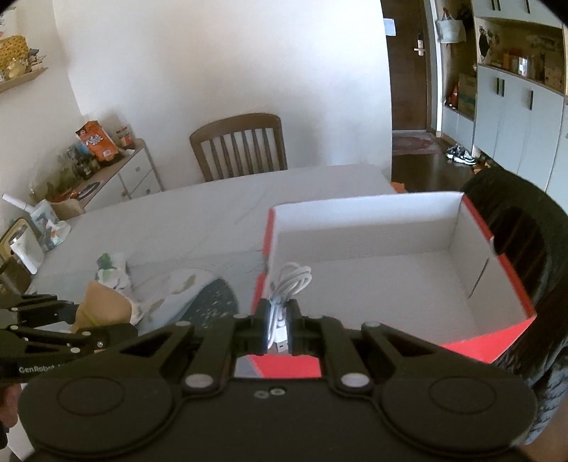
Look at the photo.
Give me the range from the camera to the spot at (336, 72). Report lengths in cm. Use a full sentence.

Looking through the camera, the spot at (336, 72) is about 87.7 cm away.

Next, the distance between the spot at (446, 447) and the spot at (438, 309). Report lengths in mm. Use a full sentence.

The actual distance between the spot at (446, 447) and the spot at (438, 309) is close to 297 mm.

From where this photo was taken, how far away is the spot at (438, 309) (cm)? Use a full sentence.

Looking through the camera, the spot at (438, 309) is about 28.1 cm away.

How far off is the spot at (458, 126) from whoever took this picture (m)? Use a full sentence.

The spot at (458, 126) has a depth from the camera of 1.781 m.

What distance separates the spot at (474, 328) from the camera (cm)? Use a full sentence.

Along the camera's viewing axis, the spot at (474, 328) is 24.7 cm out.

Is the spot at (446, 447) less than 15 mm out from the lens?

No

